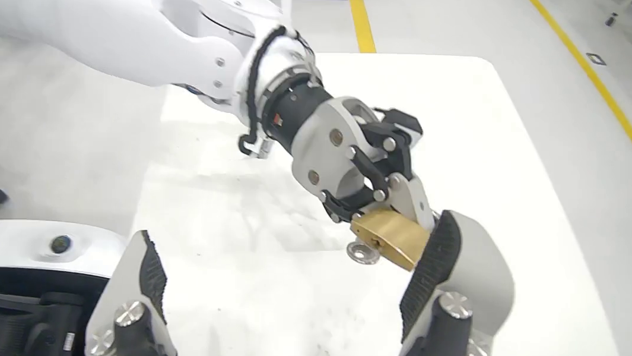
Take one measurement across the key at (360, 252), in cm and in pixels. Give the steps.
Real size ~ 2.2 cm
Endpoints: (348, 245), (376, 262)
Apparent size = sqrt((376 - 348)**2 + (262 - 245)**2) = 33 px
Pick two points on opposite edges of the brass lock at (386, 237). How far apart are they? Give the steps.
Real size ~ 2.9 cm
Endpoints: (378, 252), (401, 214)
Apparent size = sqrt((401 - 378)**2 + (252 - 214)**2) = 44 px
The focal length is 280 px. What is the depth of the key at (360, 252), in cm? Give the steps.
Depth = focal length * real size / apparent size = 280 * 2.2 / 33 = 18.7 cm
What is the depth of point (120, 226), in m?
1.191
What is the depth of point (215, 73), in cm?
23.6
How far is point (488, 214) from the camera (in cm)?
37.6
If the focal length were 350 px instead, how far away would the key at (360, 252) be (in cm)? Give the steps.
Depth = focal length * real size / apparent size = 350 * 2.2 / 33 = 23.3 cm
